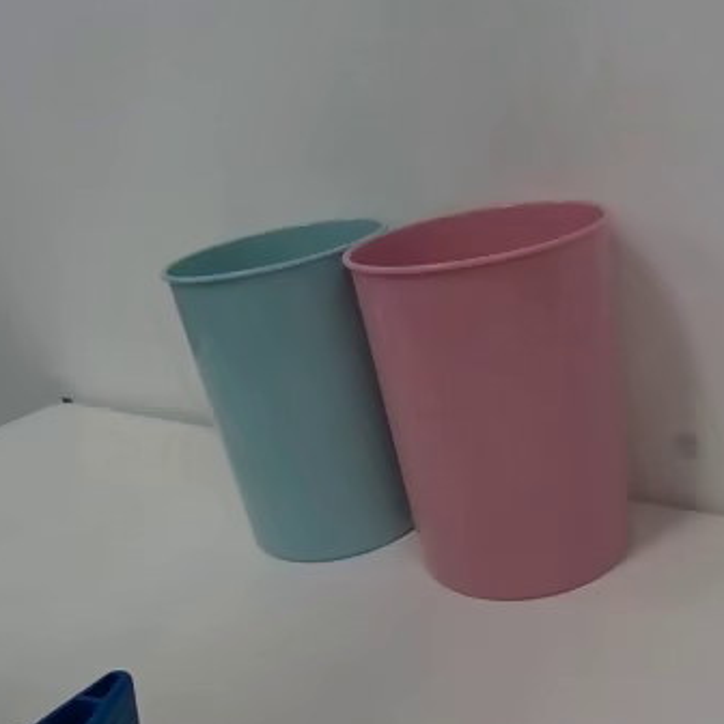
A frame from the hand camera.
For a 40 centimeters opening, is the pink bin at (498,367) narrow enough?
Yep.
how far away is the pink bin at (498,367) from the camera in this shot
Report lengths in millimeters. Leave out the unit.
473
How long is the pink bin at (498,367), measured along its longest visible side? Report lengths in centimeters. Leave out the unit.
26.3
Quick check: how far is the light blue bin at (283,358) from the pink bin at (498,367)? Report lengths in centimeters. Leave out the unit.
16.1
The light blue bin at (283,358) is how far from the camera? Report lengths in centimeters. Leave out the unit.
55.7
